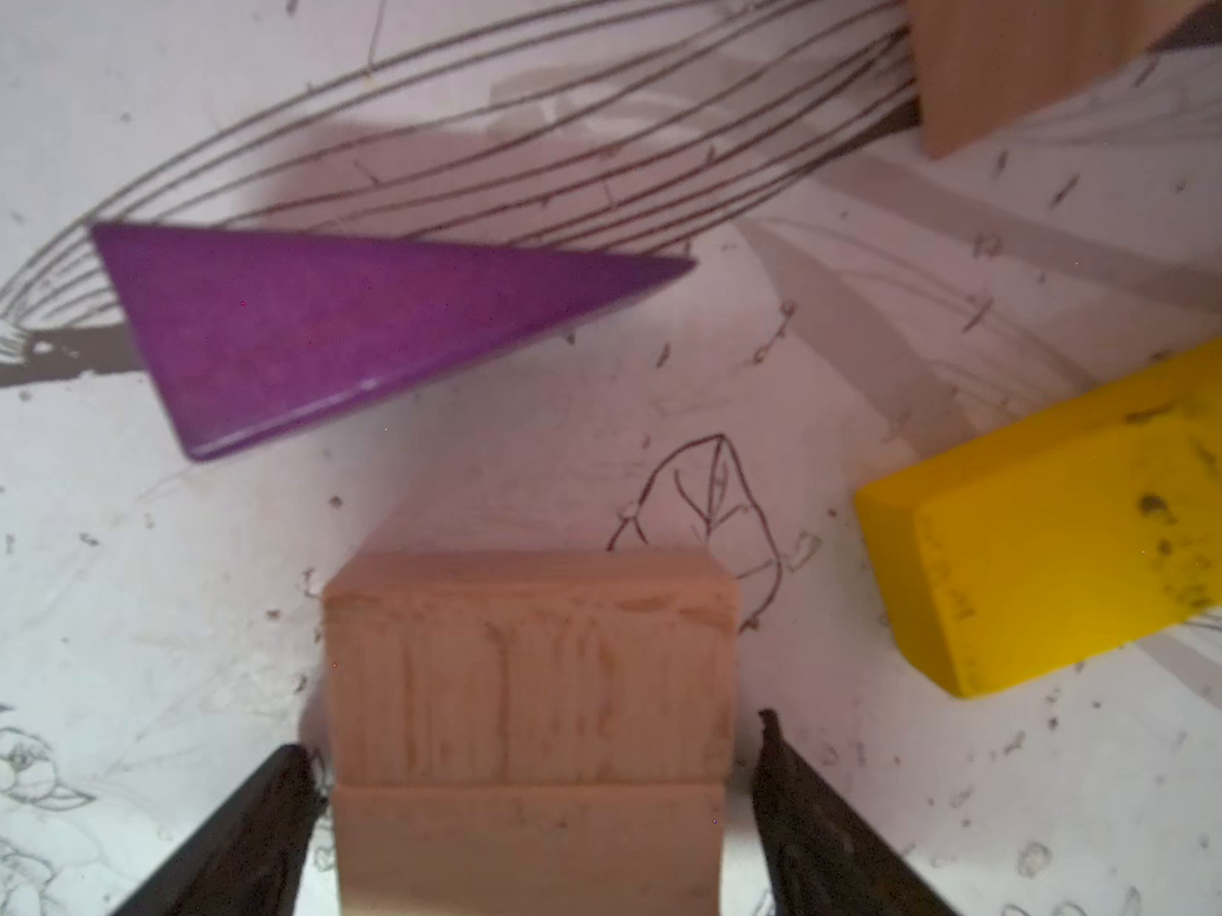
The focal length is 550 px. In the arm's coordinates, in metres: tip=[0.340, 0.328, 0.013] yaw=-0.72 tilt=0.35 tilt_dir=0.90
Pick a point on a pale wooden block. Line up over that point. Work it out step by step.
Pale wooden block: at (479, 873)
Going straight down, the gripper lands at: (533, 778)
Offset right in the image ≈ -0.008 m
Offset up in the image ≈ -0.007 m
Image right, in the arm's axes = (cos(yaw), sin(yaw)) = (cos(-0.72), sin(-0.72)) = (0.752, -0.659)
Image up, in the arm's axes = (-sin(yaw), cos(yaw)) = (0.659, 0.752)
Move = offset right · image right + offset up · image up = -0.008 · (0.752, -0.659) + (-0.007) · (0.659, 0.752) = (-0.011, 0.000) m
Goal = tip + move = (0.340, 0.328) + (-0.011, 0.000) = (0.329, 0.328) m
Length of the move = √((-0.011)² + 0.000²) = 0.011 m
Lined up before the move (within 0.02 m)? 0.011 < 0.02, so yes
